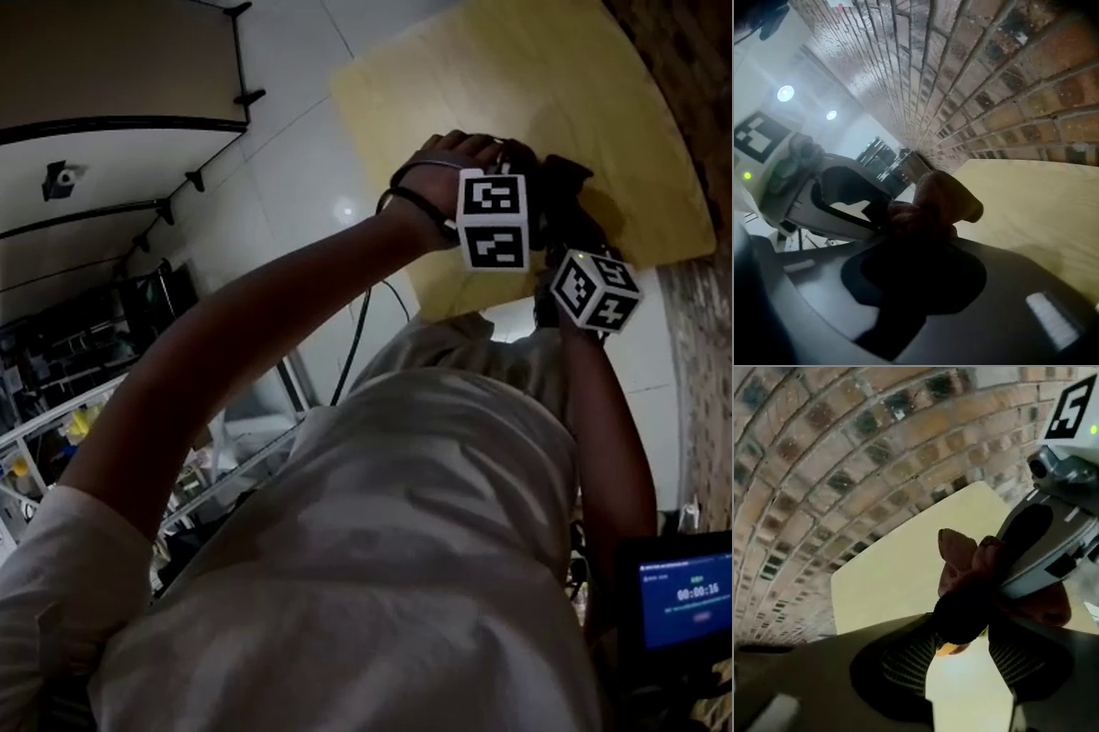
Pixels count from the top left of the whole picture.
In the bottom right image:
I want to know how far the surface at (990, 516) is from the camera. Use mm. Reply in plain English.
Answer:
From where the picture was taken, the surface at (990, 516) is about 302 millimetres away.
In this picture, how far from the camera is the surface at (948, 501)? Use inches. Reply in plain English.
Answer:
Measured from the camera, the surface at (948, 501) is 15.0 inches away.
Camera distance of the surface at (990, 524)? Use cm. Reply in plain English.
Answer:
The surface at (990, 524) appears at a camera distance of 29.6 centimetres.
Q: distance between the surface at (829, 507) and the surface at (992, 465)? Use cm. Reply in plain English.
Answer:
A string stretched from the surface at (829, 507) to the surface at (992, 465) would measure 43.9 centimetres.
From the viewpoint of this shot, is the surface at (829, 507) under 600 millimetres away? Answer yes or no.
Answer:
yes
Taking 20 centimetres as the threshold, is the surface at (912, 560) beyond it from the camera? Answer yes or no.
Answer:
yes
